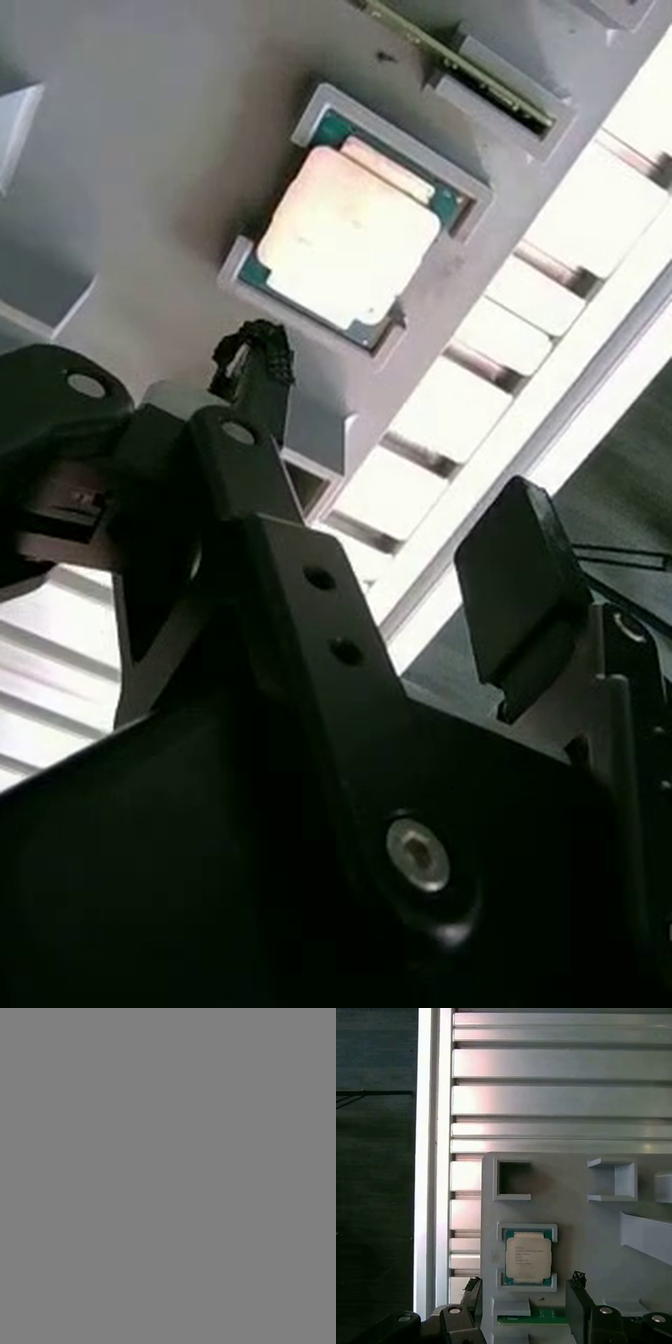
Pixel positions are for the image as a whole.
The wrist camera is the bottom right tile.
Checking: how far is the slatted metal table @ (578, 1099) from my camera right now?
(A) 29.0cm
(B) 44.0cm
(A)
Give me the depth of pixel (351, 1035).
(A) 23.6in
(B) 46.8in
(B)
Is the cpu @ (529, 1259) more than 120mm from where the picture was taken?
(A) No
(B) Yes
(B)
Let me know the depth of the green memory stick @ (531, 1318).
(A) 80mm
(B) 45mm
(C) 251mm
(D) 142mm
(C)
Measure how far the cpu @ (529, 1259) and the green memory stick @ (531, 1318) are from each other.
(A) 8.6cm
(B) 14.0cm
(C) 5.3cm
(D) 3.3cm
(C)
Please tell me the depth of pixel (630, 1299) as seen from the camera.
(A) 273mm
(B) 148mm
(A)
